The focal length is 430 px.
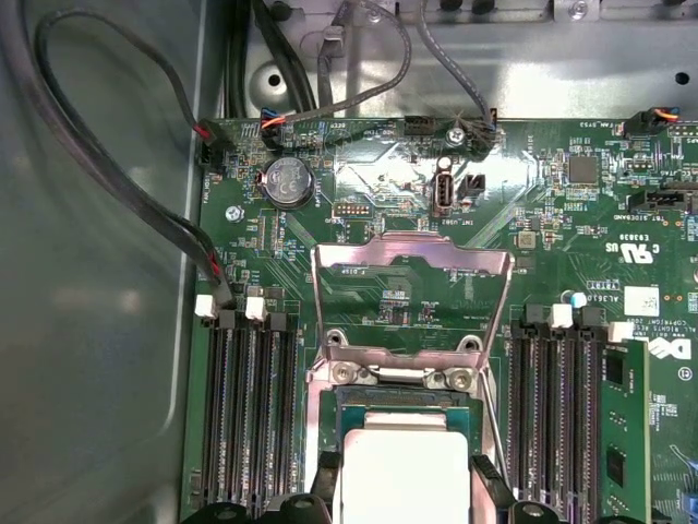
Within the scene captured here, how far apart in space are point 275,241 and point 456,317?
8.1 cm

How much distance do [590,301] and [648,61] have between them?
11.0 centimetres

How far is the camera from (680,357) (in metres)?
0.174

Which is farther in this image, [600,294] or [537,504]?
[600,294]

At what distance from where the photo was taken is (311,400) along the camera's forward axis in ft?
0.576

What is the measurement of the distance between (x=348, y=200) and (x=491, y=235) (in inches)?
2.37

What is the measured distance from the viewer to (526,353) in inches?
6.92

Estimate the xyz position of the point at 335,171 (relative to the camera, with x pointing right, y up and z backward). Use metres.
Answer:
(-0.006, 0.040, -0.178)

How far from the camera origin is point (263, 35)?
0.623 feet

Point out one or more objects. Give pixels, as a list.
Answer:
- cpu cover [411,253]

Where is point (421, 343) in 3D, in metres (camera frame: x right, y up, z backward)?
(0.029, -0.031, -0.178)

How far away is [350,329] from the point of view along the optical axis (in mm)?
179

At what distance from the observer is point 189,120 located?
180mm

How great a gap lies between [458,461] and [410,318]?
57mm

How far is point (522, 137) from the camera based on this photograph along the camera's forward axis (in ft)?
0.585

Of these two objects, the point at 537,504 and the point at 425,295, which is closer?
the point at 537,504

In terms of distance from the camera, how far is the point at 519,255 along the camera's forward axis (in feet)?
0.578
